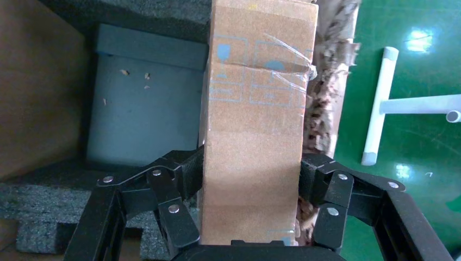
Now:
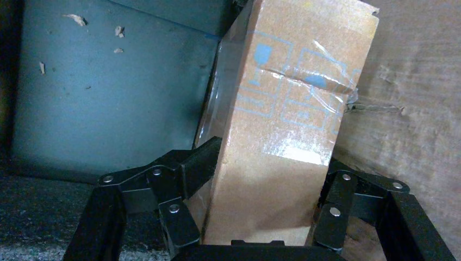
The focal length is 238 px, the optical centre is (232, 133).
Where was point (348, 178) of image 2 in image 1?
on the gripper
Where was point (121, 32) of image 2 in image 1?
[148, 76]
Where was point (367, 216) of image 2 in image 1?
on the gripper
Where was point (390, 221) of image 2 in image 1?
on the gripper
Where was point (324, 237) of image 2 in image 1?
on the gripper
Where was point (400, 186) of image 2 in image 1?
on the gripper
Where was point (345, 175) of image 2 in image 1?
on the gripper
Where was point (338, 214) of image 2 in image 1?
on the gripper
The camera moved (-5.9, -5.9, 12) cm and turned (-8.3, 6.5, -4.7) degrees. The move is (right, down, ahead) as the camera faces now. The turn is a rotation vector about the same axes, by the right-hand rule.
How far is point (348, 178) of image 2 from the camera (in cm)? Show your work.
Same point in image 1: it moves with the camera, so can't triangulate
Depth by eye ≈ 11.1 cm
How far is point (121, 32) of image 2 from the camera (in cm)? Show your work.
Same point in image 1: (148, 76)
Lens distortion: small
Corrected for the turn = (148, 76) rotated by (8.3, -6.5, 4.7) degrees = (118, 25)
Shift in y = 25 − 32 = -7 px, too small to triangulate
Depth by eye ≈ 21.9 cm
